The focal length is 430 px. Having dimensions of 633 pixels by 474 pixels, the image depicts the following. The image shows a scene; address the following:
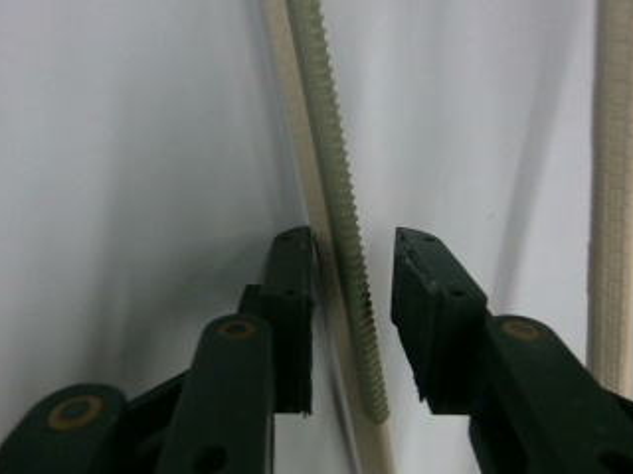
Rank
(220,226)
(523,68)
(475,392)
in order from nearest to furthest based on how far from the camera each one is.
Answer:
(475,392) < (220,226) < (523,68)

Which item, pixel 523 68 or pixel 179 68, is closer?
pixel 179 68

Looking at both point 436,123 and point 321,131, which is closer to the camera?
point 321,131

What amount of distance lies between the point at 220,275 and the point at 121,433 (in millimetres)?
48

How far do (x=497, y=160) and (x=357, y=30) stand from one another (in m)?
0.063

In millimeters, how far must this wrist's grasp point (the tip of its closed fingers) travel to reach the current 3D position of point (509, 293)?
72

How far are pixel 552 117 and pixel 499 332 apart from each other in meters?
0.107

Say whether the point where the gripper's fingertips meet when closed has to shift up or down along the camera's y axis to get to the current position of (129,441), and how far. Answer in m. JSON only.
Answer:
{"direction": "down", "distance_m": 0.021}

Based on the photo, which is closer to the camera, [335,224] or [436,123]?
[335,224]

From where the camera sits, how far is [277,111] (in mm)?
83

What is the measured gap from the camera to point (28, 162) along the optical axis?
76 millimetres

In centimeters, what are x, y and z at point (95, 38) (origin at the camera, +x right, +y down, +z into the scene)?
(-4.0, -3.6, 7.7)

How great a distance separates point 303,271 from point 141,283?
0.122ft

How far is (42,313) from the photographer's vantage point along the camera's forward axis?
0.081 meters

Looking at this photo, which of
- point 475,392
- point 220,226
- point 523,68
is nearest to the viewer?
point 475,392

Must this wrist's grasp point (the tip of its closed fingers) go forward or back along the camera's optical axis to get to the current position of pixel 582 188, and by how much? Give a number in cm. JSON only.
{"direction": "forward", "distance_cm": 4.9}

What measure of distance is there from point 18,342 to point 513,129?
14.2 centimetres

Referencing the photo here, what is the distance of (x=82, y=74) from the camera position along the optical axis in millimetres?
77

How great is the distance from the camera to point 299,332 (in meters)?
0.071

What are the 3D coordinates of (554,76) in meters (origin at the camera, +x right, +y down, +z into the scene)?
(0.078, -0.053, 0.141)

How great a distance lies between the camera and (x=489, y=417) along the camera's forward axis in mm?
68

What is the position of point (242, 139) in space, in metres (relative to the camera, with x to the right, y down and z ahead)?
(-0.016, -0.022, 0.095)

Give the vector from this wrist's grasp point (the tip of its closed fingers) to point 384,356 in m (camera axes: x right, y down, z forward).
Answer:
(0.010, 0.026, 0.002)

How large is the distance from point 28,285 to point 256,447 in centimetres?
5.8

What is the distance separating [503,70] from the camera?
12.9cm

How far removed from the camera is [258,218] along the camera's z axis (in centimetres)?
9.6

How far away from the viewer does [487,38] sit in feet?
0.405
